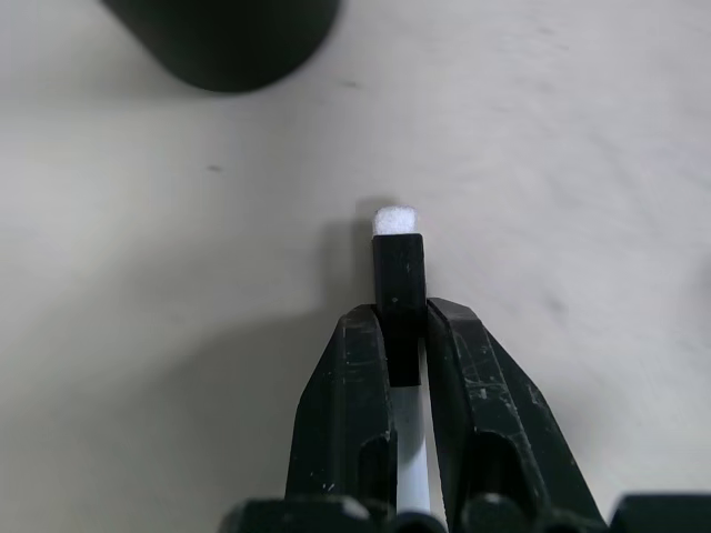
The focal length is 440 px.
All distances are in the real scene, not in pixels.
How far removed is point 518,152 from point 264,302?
8.0cm

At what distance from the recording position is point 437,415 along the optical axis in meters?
0.083

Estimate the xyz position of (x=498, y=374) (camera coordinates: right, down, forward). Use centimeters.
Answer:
(2.2, 1.7, 7.0)

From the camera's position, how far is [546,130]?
0.121 meters

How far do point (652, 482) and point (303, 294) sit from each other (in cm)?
9.7

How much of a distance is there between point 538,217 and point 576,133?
2.6cm

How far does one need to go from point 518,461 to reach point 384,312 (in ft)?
0.144

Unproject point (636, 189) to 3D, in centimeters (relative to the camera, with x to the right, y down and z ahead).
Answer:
(7.5, -2.2, 11.7)

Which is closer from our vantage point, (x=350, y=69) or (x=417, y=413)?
(x=417, y=413)

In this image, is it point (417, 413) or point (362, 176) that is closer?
point (417, 413)

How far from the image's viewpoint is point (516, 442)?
0.061m

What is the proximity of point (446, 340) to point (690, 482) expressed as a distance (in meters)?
0.079

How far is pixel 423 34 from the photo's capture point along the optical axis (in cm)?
12.7

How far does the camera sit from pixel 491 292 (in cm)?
11.5

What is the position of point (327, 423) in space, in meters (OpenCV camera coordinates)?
(-0.005, 0.023, 0.064)

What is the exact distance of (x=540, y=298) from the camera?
0.114 meters

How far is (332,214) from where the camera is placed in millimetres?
119

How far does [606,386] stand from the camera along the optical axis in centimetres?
11.0

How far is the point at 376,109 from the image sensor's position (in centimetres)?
12.4

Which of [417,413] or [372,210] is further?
[372,210]
